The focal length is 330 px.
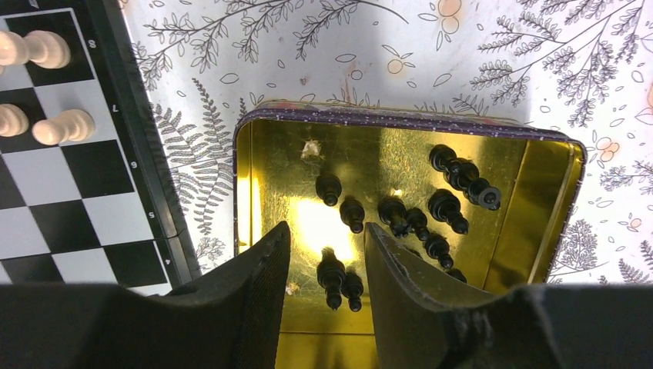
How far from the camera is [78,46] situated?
164mm

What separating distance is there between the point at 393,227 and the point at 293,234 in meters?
0.067

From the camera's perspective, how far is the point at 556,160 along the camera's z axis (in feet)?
0.575

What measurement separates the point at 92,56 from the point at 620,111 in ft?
1.001

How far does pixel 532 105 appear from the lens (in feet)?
0.664

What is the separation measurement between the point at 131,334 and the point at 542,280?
0.686ft

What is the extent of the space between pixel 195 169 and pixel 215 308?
17.0cm

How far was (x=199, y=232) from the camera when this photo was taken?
0.222 metres

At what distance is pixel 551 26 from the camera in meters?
0.187

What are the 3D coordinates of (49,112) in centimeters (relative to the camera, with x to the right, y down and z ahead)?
(-14.8, -4.0, 17.4)

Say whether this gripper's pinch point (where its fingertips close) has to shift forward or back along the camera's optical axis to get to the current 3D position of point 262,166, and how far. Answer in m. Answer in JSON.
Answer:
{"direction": "forward", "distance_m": 0.054}

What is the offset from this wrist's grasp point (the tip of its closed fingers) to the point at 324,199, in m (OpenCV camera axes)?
(-0.002, -0.012, 0.047)

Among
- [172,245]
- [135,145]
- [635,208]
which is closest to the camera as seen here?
[135,145]

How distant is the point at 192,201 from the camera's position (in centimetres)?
21.4

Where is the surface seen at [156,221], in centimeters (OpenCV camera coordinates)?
(-10.5, 2.0, 20.0)

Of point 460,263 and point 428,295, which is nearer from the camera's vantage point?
point 428,295

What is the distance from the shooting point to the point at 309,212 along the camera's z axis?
0.712 feet

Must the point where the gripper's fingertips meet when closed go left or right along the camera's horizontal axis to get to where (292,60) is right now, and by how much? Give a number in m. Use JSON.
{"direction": "left", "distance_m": 0.020}

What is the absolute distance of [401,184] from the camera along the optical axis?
0.213 metres

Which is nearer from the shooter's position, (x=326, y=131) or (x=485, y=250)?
(x=326, y=131)

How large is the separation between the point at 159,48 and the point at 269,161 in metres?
0.086

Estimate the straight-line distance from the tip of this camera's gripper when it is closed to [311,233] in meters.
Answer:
0.075

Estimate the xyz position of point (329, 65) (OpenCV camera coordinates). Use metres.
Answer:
(0.000, -0.070, 0.189)

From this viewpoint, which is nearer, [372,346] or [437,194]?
[437,194]

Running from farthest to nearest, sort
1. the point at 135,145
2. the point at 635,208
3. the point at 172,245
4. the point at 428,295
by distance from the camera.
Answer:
the point at 635,208
the point at 172,245
the point at 135,145
the point at 428,295

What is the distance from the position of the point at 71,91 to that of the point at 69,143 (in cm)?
2.9

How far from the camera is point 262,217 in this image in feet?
0.711
